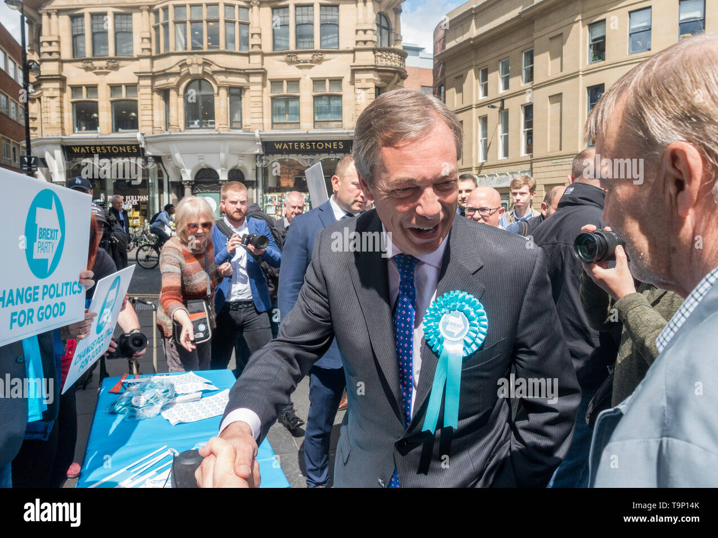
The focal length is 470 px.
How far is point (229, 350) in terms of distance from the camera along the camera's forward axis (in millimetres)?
4323

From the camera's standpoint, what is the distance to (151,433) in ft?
7.62

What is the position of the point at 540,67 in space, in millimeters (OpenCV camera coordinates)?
(8199, -9072, 21207)

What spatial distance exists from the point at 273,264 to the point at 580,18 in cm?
2084

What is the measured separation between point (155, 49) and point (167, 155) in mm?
5338

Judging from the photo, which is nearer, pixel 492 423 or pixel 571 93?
pixel 492 423

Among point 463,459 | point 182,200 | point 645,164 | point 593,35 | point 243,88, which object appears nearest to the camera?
point 645,164

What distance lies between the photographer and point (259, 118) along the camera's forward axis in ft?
76.3

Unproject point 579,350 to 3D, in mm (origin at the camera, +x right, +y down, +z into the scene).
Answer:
(1134, 419, 2422)

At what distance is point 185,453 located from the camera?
3.14ft

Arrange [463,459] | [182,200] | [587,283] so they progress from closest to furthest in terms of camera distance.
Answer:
[463,459]
[587,283]
[182,200]

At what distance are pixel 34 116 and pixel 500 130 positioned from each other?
936 inches

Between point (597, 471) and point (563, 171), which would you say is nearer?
point (597, 471)

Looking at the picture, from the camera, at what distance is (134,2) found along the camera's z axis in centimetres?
2256

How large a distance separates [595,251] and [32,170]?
591 inches

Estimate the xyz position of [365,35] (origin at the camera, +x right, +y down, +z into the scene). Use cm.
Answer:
(32, -1115, 2247)

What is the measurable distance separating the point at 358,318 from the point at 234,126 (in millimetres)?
23840

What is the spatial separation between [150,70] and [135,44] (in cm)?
146

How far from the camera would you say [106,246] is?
8493 mm

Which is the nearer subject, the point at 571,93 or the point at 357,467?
the point at 357,467

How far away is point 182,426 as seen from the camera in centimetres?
241

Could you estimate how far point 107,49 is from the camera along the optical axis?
76.0 ft

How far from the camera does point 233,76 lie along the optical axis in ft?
75.4
